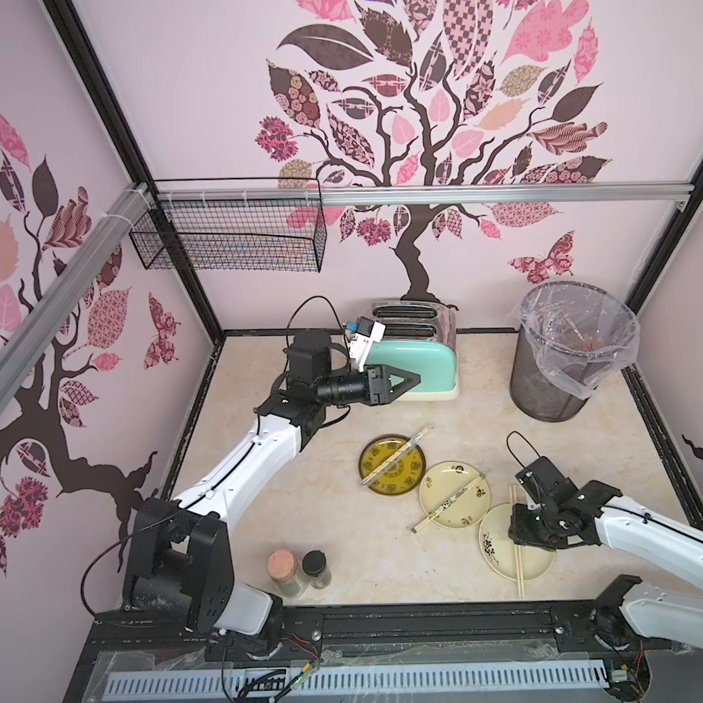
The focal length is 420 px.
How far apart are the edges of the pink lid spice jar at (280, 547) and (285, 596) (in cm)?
10.0
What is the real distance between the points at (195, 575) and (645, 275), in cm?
117.9
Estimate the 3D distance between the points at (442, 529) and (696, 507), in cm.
58.8
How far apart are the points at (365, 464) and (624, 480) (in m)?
0.579
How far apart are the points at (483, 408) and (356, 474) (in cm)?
35.5
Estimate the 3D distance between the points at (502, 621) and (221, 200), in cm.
102.0
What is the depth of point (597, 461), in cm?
97.8
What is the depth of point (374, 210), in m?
0.998
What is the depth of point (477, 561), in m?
0.836
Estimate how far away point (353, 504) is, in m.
0.912
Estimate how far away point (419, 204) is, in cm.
99.4
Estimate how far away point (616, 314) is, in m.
0.928
